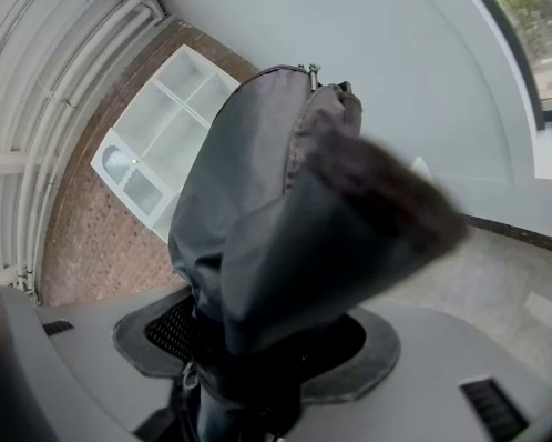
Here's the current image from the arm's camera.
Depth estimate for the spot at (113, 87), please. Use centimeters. 79.8 centimeters
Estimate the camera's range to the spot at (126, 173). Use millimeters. 767 millimeters
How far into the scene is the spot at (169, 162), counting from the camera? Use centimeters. 101.0 centimeters
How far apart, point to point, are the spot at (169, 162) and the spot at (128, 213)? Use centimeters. 64.2 centimeters
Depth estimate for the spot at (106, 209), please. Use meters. 1.076 meters
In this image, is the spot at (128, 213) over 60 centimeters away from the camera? yes
